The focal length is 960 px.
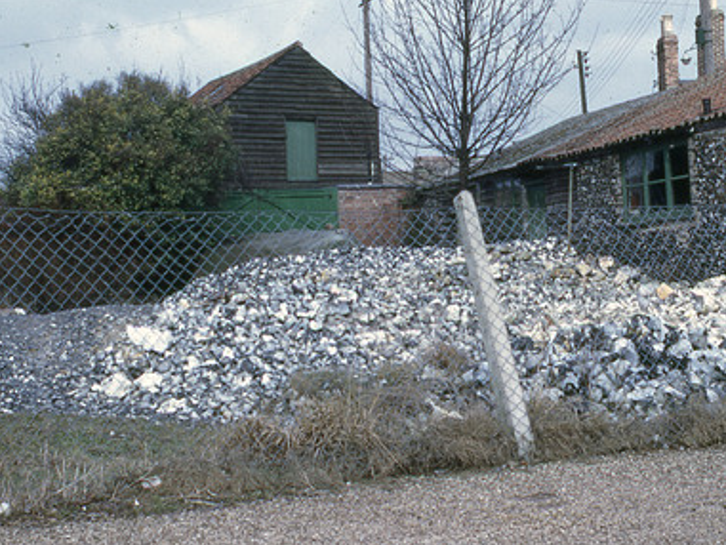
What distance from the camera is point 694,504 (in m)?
4.21

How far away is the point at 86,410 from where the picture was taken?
867cm

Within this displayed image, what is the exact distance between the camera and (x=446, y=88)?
62.6ft

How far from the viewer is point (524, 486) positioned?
4.67 meters

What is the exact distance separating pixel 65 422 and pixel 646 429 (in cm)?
466

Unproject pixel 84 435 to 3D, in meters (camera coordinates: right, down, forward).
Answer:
(-2.06, 1.20, 7.21)

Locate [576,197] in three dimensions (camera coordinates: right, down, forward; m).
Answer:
(5.04, -1.79, 22.68)

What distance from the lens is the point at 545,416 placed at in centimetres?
542

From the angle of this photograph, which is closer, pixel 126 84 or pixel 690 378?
pixel 690 378

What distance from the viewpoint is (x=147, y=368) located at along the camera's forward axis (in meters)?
9.87

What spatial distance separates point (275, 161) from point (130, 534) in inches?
1039

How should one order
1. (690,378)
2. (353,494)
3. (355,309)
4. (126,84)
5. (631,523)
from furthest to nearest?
(126,84)
(355,309)
(690,378)
(353,494)
(631,523)

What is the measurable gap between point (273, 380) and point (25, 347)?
128 inches

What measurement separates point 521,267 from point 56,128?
1456 centimetres

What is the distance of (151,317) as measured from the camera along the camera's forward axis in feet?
36.9

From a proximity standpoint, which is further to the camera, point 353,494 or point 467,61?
point 467,61

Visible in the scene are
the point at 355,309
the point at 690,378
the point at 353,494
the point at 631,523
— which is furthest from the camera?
the point at 355,309

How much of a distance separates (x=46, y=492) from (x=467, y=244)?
97.4 inches

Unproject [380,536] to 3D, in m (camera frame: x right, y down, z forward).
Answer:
(0.07, 1.04, 3.90)

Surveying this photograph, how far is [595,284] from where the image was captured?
8.96 m

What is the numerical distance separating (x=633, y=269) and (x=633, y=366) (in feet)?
21.2

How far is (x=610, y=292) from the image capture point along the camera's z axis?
952cm

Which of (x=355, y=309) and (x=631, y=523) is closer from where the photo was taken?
(x=631, y=523)
